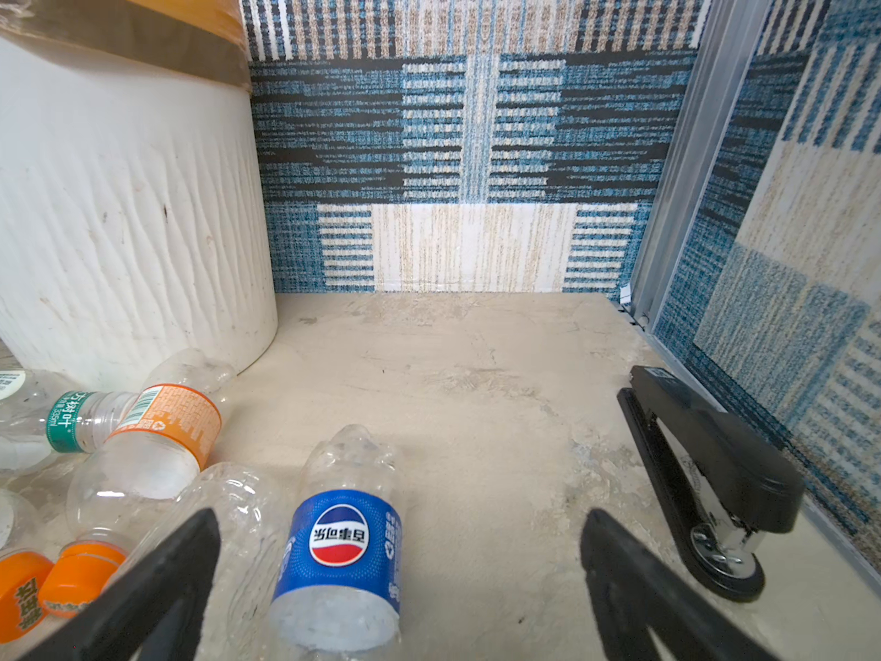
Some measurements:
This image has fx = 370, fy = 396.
Question: Suppose the picture is mirrored top-to-bottom. Is the bottle at pixel (336, 600) then to the right or left of the black stapler?
[1] right
[2] left
Answer: [2]

Question: Consider two statements: the bottle at pixel (336, 600) is to the right of the black stapler, and the bottle at pixel (336, 600) is to the left of the black stapler. Which statement fails, the second claim or the first claim?
[1] the first claim
[2] the second claim
Answer: [1]

